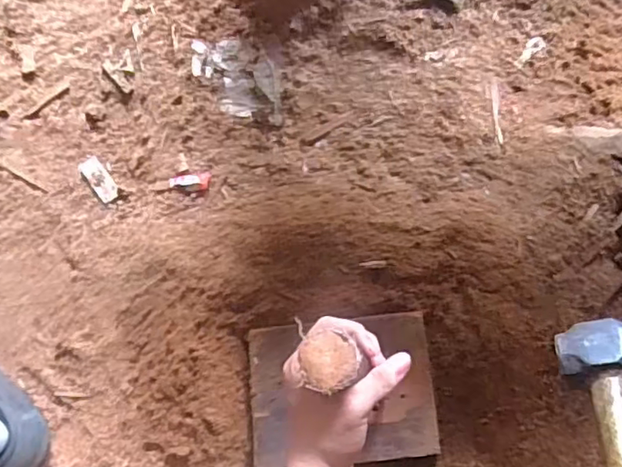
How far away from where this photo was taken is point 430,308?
24.88 inches

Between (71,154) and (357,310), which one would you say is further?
(71,154)

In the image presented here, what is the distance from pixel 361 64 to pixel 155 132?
265 mm

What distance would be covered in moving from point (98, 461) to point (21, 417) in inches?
3.51

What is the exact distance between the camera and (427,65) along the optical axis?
71.3 cm

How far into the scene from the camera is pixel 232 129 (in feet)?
2.354

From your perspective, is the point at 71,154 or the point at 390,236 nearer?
the point at 390,236

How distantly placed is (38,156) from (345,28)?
0.411 metres

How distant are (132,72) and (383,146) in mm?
334

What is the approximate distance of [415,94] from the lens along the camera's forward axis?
0.709m

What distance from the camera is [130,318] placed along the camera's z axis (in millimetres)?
668

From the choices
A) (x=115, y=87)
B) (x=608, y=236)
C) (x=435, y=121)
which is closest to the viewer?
(x=608, y=236)

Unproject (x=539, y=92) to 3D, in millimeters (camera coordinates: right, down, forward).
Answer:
(280, -173, 703)

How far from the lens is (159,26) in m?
0.776

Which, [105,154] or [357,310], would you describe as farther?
[105,154]

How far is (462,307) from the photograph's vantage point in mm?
620

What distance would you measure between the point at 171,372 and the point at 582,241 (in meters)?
0.460

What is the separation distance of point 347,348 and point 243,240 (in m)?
0.297

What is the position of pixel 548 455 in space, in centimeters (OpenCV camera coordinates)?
(23.7, 22.2, 56.9)

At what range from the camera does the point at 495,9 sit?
0.755m

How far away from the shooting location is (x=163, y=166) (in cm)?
72.3

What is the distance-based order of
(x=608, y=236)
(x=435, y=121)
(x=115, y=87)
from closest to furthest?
1. (x=608, y=236)
2. (x=435, y=121)
3. (x=115, y=87)

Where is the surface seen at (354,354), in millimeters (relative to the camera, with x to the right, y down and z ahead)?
(28, 78, 377)
